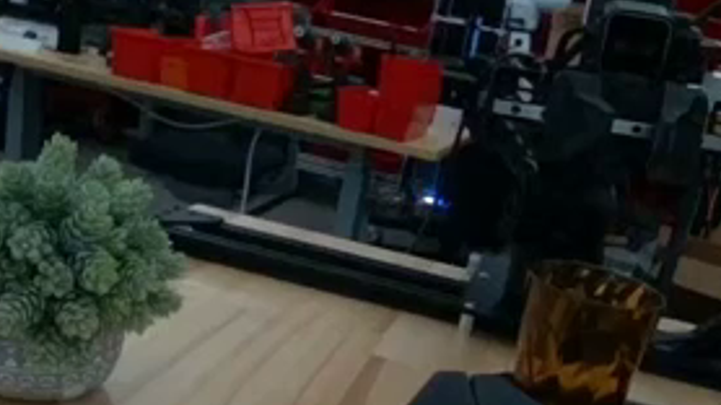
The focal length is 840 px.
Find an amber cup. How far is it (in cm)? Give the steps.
Pixel: (590, 310)
Edge pixels: (521, 319), (636, 367)
Span in pixels = sqrt((636 - 521)**2 + (367 - 319)**2) = 125 px
Actual span ~ 8.0 cm
Depth = focal length * actual span / span in pixels = 840 * 8.0 / 125 = 53.8 cm
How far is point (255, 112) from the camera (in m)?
2.341
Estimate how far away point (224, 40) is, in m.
2.411
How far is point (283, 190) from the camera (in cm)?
350.0
